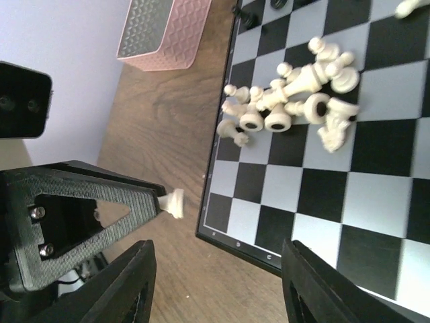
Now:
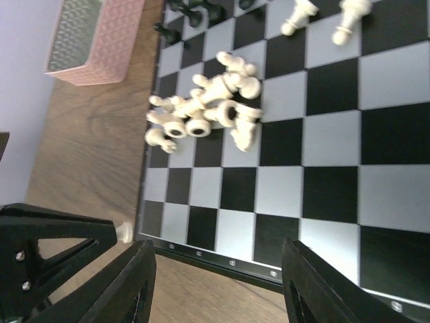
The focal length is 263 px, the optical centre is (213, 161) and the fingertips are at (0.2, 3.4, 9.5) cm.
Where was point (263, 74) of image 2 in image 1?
[363, 64]
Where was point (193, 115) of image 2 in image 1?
[273, 108]
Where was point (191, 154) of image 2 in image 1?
[267, 150]
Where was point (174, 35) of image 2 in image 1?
[252, 18]
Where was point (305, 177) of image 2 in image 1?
[414, 190]
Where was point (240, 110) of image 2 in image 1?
[331, 105]
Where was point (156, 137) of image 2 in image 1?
[229, 129]
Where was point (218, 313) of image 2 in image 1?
[284, 321]
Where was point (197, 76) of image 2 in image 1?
[281, 65]
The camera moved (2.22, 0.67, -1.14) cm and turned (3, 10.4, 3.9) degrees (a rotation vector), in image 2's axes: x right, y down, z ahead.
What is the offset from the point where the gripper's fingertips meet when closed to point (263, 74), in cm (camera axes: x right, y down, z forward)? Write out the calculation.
In image 1: (363, 64)
Lens distortion: small
Corrected for the turn = (363, 64) rotated by (-3, -10.4, -3.9) degrees = (298, 79)
Parallax in x = 298 − 263 = 35 px
Pixels from centre = 298 − 213 = 85 px
Depth = (focal length × move right − pixels from centre × move ahead) ÷ parallax = (263 × 2.22 − 85 × (-1.14)) ÷ 35 = (583.86 − (-96.9)) ÷ 35 = 680.76 ÷ 35 = 19.5 cm
Right of the camera = (x − centre x) × depth ÷ focal length = (263 − 213) × 19.5 ÷ 263 = 3.7 cm
Down from the camera = (y − centre y) × depth ÷ focal length = (74 − 161) × 19.5 ÷ 263 = -6.5 cm
From the fingertips = (right, down, depth) − fingertips = (3.7, -6.5, 19.5) − (0.2, 3.4, 9.5) = (3.5, -9.9, 10.0) cm
Would closing now pinch that exact spot? no
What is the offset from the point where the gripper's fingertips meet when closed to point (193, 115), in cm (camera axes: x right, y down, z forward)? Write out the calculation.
In image 1: (273, 108)
Lens distortion: small
Corrected for the turn = (273, 108) rotated by (-3, -10.4, -3.9) degrees = (221, 121)
Parallax in x = 221 − 193 = 28 px
Pixels from centre = 221 − 213 = 8 px
Depth = (focal length × move right − pixels from centre × move ahead) ÷ parallax = (263 × 2.22 − 8 × (-1.14)) ÷ 28 = (583.86 − (-9.12)) ÷ 28 = 592.98 ÷ 28 = 21.2 cm
Right of the camera = (x − centre x) × depth ÷ focal length = (193 − 213) × 21.2 ÷ 263 = -1.6 cm
Down from the camera = (y − centre y) × depth ÷ focal length = (115 − 161) × 21.2 ÷ 263 = -3.7 cm
From the fingertips = (right, down, depth) − fingertips = (-1.6, -3.7, 21.2) − (0.2, 3.4, 9.5) = (-1.8, -7.1, 11.7) cm
Would closing now pinch that exact spot? no
